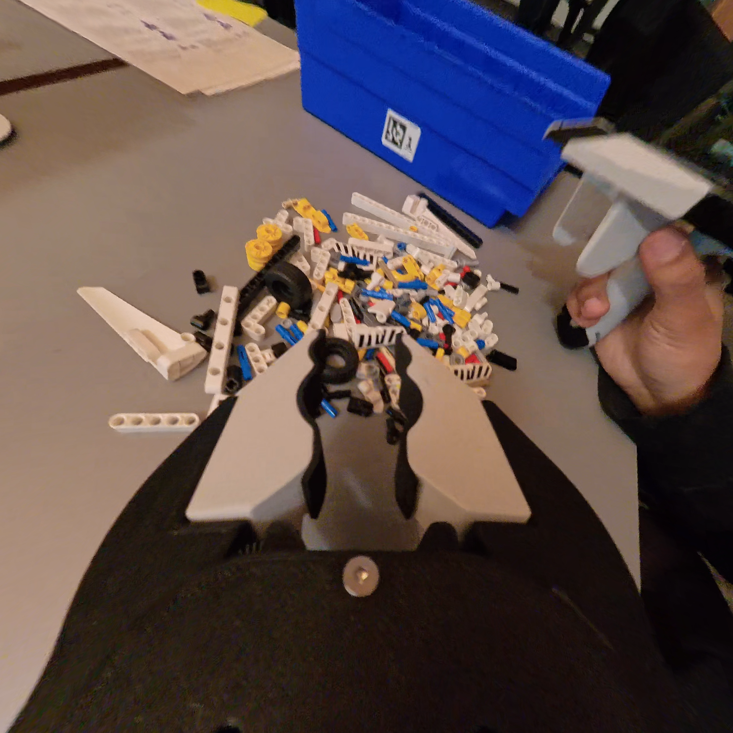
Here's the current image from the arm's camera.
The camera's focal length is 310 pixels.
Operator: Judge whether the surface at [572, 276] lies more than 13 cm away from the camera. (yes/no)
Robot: Yes
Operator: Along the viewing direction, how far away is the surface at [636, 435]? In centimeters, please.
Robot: Approximately 22.6 cm.
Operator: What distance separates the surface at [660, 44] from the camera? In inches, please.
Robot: I'd say 58.8 in.
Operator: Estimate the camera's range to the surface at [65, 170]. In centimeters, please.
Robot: Close to 23.3 cm.
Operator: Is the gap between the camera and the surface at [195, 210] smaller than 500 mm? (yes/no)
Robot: Yes
